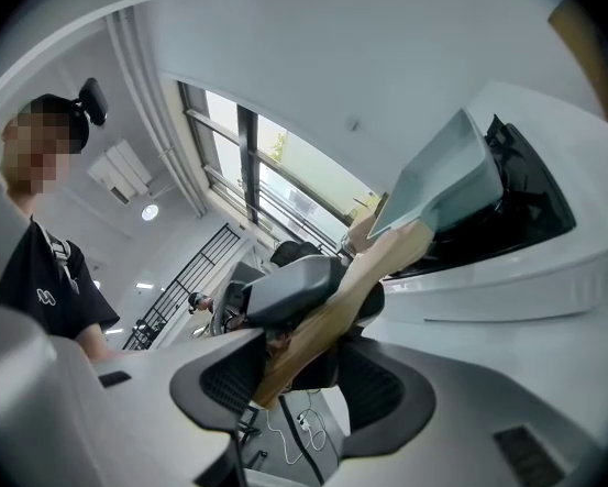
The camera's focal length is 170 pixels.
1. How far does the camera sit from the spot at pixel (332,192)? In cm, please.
213.6 cm
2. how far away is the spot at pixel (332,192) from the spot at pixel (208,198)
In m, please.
4.435 m
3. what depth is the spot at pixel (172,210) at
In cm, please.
486.5 cm
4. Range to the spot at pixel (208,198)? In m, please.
4.821 m
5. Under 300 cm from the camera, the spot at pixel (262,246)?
No
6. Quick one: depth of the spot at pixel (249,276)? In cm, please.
17.4 cm
